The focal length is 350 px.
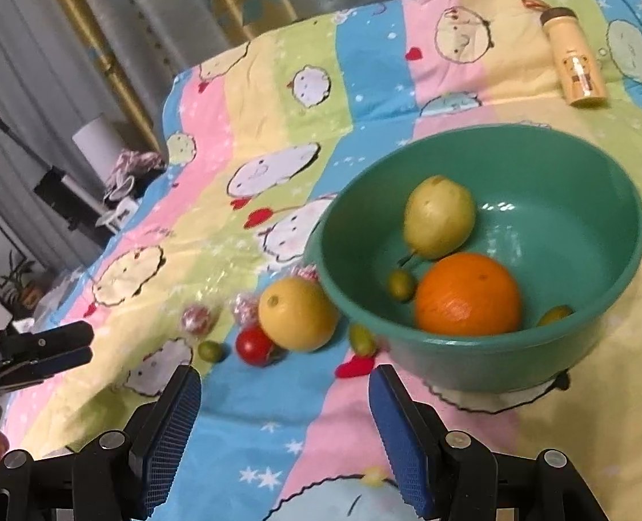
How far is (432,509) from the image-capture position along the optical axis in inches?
2.33

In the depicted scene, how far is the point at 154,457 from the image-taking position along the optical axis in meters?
0.07

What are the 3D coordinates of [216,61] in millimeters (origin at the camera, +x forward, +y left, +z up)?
(654, 215, 437)

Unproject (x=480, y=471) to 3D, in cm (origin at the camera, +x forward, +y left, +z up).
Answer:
(6.2, -3.6, -4.5)

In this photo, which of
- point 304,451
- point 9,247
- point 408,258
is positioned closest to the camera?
point 304,451

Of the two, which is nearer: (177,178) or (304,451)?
(304,451)

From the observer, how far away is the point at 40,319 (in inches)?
32.33

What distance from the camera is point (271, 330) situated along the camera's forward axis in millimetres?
234

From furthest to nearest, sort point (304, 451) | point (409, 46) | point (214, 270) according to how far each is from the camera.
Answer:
point (409, 46), point (214, 270), point (304, 451)

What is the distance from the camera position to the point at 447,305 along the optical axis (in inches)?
7.01

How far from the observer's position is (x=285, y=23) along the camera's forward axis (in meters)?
0.88

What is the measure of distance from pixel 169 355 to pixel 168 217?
34.0cm

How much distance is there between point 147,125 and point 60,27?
63.4 cm

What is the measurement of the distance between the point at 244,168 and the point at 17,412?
21.86 inches

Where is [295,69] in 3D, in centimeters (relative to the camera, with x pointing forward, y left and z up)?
(56.3, 3.8, 34.2)

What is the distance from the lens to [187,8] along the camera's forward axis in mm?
867

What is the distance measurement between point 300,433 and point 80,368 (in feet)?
1.08

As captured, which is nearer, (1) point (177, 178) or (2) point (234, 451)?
(2) point (234, 451)

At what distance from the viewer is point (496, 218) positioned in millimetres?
264

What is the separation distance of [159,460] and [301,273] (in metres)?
0.22

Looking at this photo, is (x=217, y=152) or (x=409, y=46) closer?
(x=409, y=46)

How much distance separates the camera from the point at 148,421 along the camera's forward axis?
0.07 m

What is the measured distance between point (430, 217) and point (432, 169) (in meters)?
0.05
